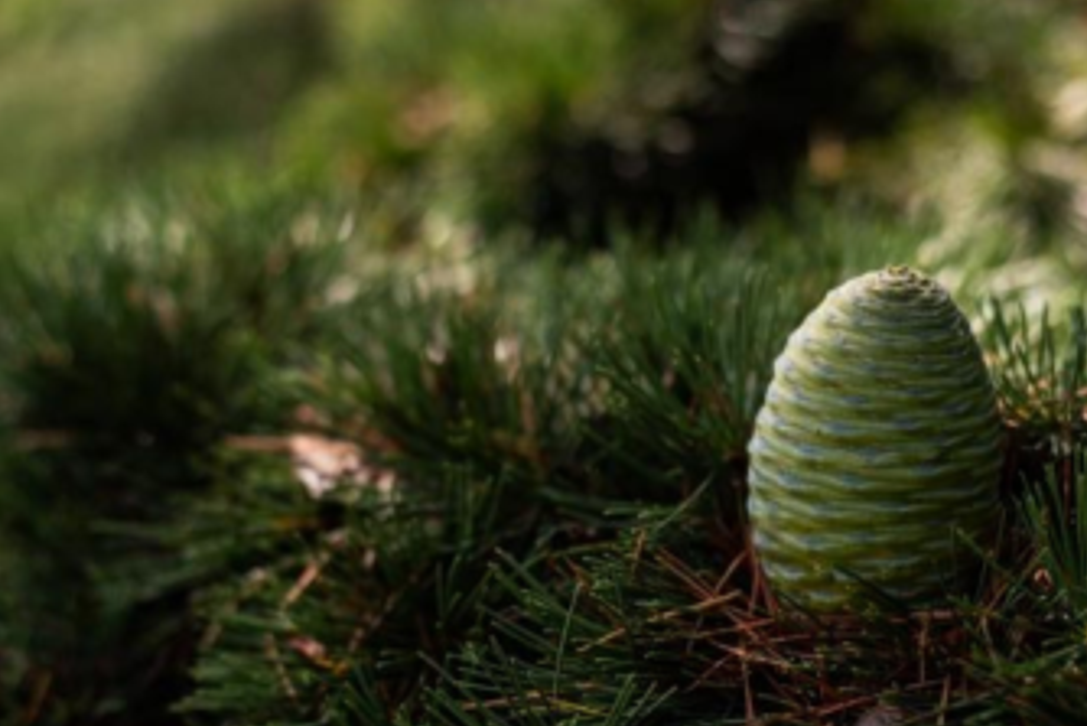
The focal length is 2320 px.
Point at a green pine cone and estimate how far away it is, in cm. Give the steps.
Pixel: (873, 447)
Endpoints: (841, 607), (909, 271)
Size in pixels = sqrt((909 - 841)^2 + (607 - 271)^2) = 343 px
Real size ≈ 7.5 cm
Distance from the camera = focal length * real size / size in pixels = 2320 * 7.5 / 343 = 50.7 cm
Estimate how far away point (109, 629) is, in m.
0.659
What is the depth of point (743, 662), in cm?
50.6
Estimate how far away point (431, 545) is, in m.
0.569
